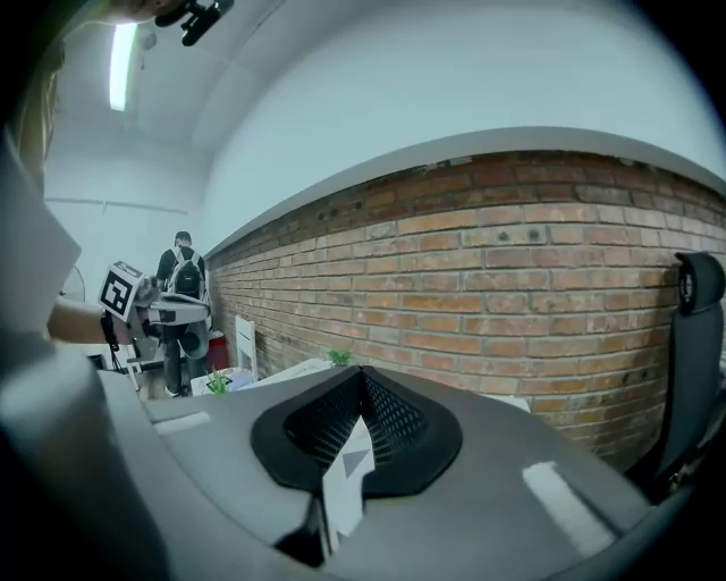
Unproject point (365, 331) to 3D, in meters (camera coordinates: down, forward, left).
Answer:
(0.168, 0.587, 0.000)

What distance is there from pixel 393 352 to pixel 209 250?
1931mm

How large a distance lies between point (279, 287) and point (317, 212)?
0.45 metres

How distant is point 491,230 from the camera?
383 millimetres

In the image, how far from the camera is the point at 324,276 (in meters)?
0.69

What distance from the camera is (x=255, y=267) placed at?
40.21 inches

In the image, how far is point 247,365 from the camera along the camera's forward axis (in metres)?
1.02

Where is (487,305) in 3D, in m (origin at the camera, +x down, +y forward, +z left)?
(0.057, 0.395, -0.323)

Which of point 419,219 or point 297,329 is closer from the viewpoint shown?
point 419,219

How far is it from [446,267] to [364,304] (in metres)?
0.29

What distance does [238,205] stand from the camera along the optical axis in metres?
0.88

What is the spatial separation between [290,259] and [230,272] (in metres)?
0.99

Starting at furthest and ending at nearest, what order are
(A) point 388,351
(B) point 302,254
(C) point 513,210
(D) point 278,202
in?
(B) point 302,254
(D) point 278,202
(A) point 388,351
(C) point 513,210

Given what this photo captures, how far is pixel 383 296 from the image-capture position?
551 mm

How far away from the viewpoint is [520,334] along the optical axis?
34.7cm

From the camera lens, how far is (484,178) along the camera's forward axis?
378 mm

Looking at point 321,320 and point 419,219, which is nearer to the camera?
point 419,219
